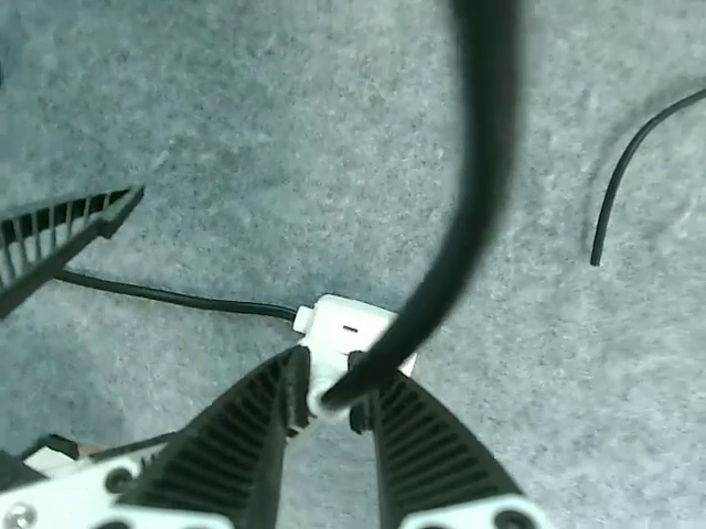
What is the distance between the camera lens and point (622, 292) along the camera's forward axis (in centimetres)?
21.8

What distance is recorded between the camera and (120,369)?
0.802ft

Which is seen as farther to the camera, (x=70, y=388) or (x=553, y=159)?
(x=70, y=388)

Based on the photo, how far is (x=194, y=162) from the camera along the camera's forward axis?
0.225 metres

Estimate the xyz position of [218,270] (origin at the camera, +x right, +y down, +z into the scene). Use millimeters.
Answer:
(-68, 3, 232)

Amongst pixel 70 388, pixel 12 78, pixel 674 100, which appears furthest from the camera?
pixel 70 388

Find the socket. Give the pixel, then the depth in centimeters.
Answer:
[360,325], 21.3 centimeters

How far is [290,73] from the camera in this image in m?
0.215

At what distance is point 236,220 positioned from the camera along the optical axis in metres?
0.228

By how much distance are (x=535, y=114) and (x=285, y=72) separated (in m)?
0.108

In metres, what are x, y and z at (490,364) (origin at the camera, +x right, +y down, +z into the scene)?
(0.057, 0.046, 0.229)

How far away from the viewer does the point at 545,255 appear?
0.218m

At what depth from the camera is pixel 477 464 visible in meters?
0.087

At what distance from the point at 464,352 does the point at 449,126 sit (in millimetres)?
101

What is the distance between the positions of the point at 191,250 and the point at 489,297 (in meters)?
0.138

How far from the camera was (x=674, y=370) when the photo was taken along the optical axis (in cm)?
22.2

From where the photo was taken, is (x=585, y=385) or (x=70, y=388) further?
(x=70, y=388)

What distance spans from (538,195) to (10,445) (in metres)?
0.287
